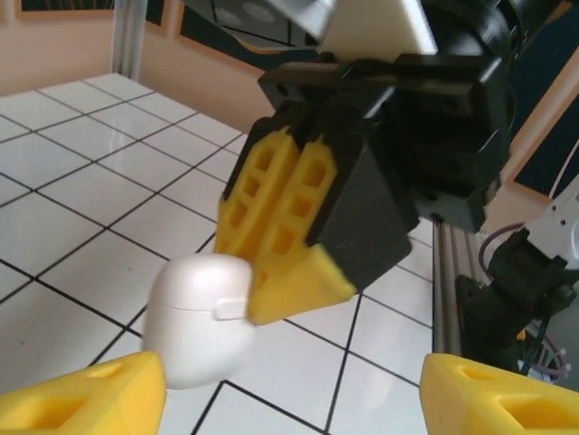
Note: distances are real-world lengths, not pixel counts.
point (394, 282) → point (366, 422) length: 9.0 inches
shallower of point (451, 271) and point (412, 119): point (412, 119)
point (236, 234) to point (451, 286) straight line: 20.5 inches
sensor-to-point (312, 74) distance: 6.1 inches
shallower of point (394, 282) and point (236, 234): point (236, 234)
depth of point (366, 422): 14.1 inches
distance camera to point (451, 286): 23.1 inches
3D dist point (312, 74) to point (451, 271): 21.5 inches
